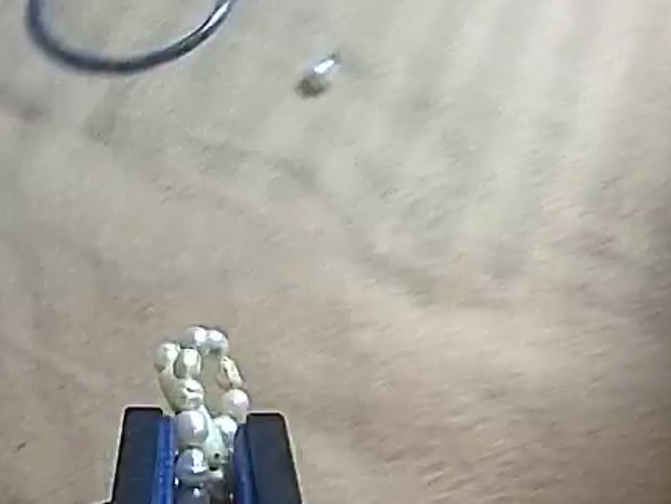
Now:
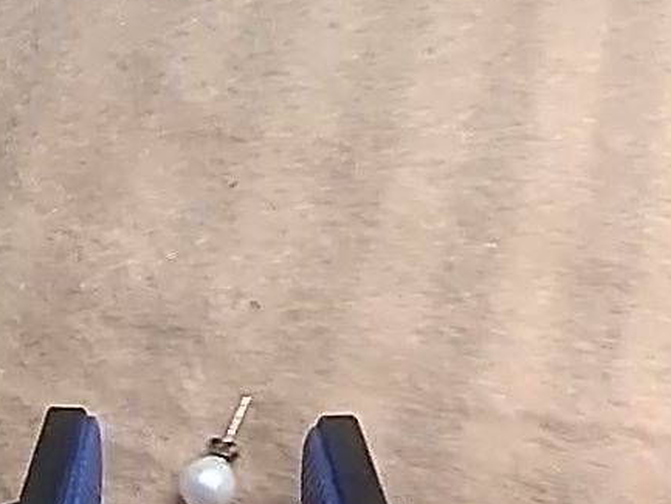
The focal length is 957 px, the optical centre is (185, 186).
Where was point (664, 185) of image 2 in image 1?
[544, 2]
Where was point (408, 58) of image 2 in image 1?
out of view
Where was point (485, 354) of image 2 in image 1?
[452, 47]
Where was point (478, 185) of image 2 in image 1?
out of view
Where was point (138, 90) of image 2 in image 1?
out of view
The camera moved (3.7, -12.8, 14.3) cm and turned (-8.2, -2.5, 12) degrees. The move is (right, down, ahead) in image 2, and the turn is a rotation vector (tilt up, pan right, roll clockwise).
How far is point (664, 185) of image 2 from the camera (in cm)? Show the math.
Match in image 1: (544, 2)
Lens distortion: too large to triangulate
Depth ≈ 13.9 cm
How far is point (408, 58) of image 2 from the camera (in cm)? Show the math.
Match in image 1: out of view, so can't triangulate
Depth ≈ 16.0 cm
